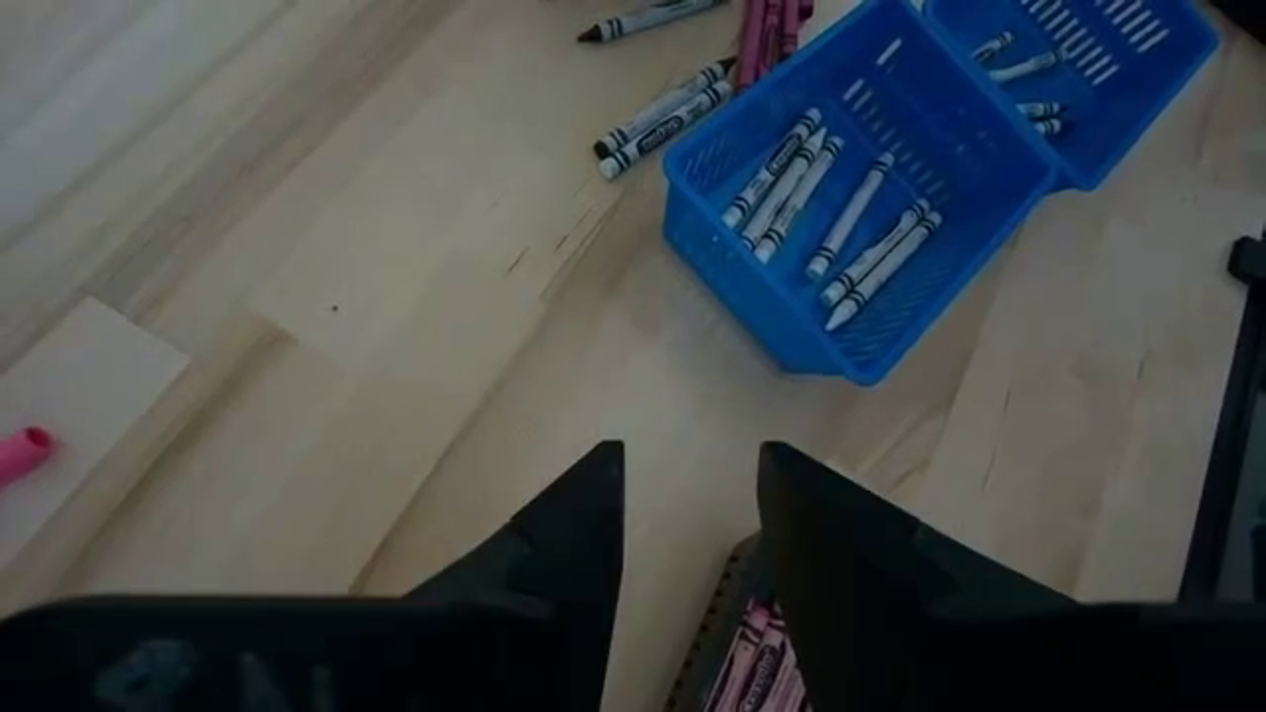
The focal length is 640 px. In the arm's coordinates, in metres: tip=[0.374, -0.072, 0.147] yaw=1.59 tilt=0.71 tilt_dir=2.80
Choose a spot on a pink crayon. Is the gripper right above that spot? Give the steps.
Pink crayon: pixel (36, 444)
Where the gripper would land: (551, 524)
Error right in the picture ≈ -0.169 m
Error up in the picture ≈ 0.022 m
Picture right, in the arm's axes = (cos(yaw), sin(yaw)) = (cos(1.59), sin(1.59)) = (-0.019, 1.000)
Picture up, in the arm's axes = (-sin(yaw), cos(yaw)) = (-1.000, -0.019)
Move = error right × picture right + error up × picture up = -0.169 × (-0.019, 1.000) + 0.022 × (-1.000, -0.019) = (-0.019, -0.169) m
Goal = tip + move = (0.374, -0.072) + (-0.019, -0.169) = (0.355, -0.241) m
Length of the move = √((-0.019)² + (-0.169)²) = 0.170 m
Lined up (within 0.02 m)? 0.170 ≥ 0.02, so no
